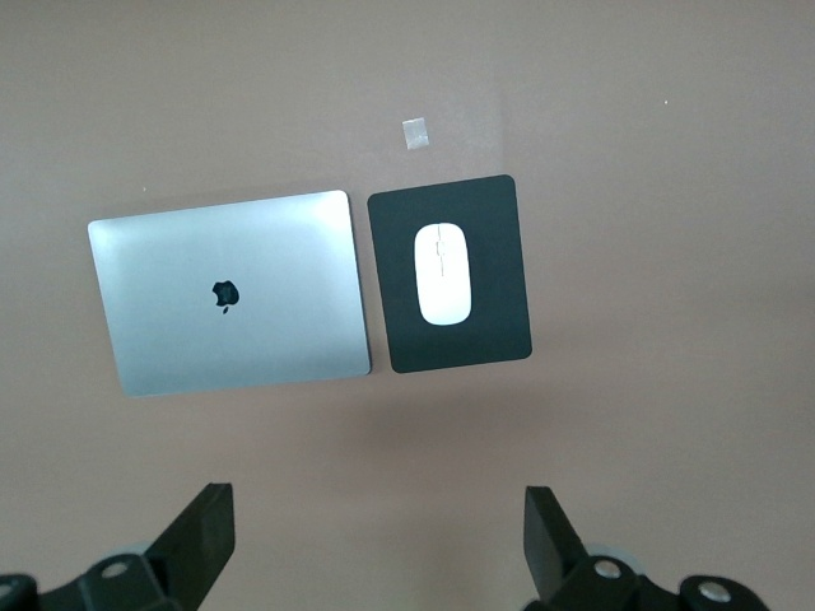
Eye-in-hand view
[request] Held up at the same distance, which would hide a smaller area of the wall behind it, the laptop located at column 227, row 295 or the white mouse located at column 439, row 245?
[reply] The white mouse
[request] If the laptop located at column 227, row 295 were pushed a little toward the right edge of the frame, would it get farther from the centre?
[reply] No
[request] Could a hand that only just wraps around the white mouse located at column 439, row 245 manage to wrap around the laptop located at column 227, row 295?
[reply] No
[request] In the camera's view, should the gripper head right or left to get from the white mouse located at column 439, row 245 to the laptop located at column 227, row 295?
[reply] Left
